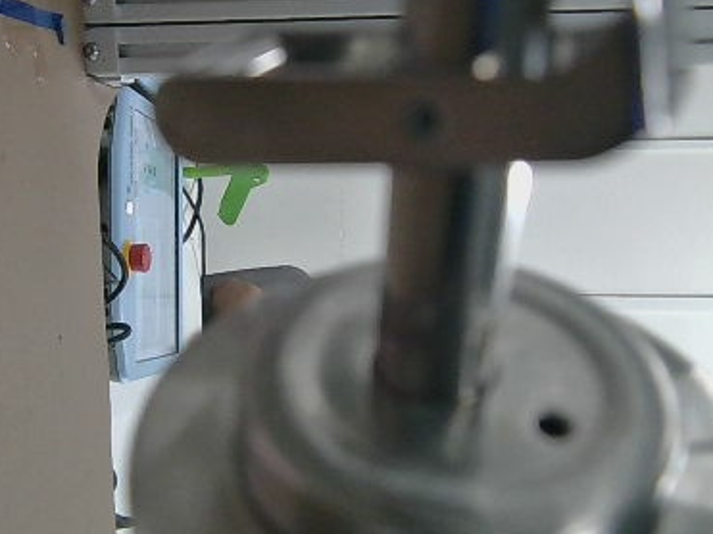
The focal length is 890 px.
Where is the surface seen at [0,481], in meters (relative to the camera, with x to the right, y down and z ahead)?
(-0.185, 0.111, 0.449)

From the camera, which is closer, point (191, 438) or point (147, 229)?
point (191, 438)

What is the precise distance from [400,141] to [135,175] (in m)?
0.824

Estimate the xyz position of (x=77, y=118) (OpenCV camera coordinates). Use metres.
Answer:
(-0.175, -0.094, 0.549)

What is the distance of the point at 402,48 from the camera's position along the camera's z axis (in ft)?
0.380

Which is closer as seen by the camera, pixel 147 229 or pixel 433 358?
pixel 433 358

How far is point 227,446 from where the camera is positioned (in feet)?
0.430

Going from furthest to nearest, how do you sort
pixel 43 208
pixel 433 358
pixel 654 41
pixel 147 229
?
pixel 147 229, pixel 43 208, pixel 433 358, pixel 654 41

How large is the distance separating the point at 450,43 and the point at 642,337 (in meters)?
0.062

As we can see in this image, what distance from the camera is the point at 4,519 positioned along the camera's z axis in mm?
454

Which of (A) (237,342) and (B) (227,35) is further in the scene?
(B) (227,35)

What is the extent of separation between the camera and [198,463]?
13.0cm

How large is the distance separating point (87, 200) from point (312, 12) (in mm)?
189

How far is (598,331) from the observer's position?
0.469 feet

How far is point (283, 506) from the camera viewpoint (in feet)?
0.395

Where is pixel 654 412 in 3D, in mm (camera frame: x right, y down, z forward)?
(43, 21, 131)

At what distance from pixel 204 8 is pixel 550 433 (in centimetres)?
45.9

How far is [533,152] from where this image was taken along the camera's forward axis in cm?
11.1

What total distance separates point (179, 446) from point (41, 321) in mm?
397

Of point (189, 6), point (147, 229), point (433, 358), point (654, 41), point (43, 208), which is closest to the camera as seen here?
point (654, 41)

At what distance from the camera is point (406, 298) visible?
0.127 meters

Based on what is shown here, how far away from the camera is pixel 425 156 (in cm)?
11.1
